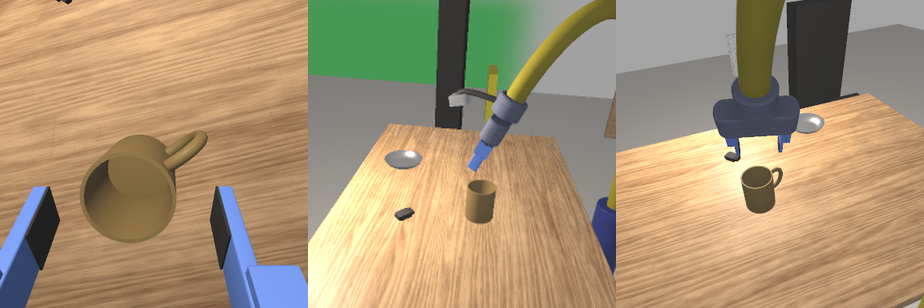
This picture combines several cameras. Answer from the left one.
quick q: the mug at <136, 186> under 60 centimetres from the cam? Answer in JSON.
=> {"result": true}
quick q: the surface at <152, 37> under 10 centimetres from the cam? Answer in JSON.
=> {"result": false}
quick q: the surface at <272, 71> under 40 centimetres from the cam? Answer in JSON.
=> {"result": true}
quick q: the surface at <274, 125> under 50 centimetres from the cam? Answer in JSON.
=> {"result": true}
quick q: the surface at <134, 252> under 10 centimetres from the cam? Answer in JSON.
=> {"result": false}
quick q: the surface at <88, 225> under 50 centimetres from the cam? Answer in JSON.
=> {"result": true}
